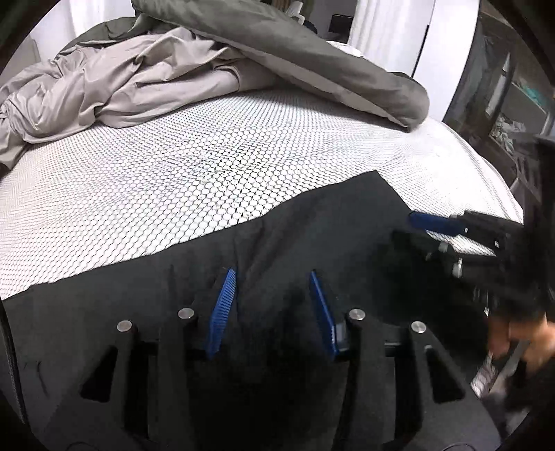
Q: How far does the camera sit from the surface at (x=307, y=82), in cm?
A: 42.2cm
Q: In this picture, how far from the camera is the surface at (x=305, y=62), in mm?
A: 378mm
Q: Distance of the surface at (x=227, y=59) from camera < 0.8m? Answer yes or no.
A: Yes
